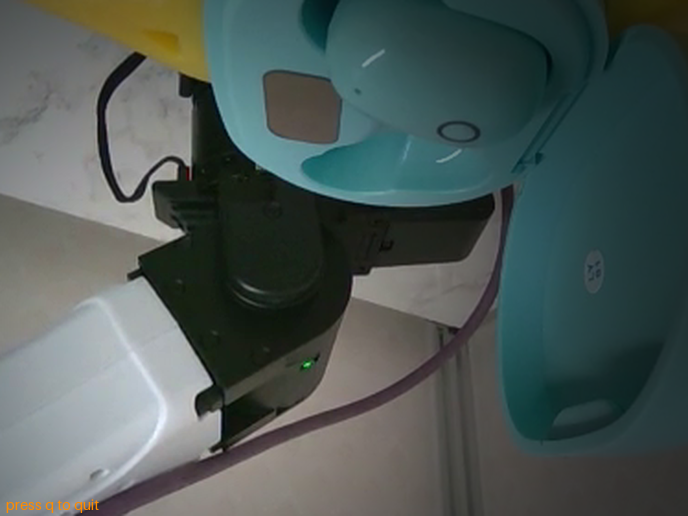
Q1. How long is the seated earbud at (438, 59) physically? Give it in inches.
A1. 0.9 inches

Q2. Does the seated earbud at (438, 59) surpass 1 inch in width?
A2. nope

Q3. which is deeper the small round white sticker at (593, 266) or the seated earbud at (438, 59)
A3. the small round white sticker

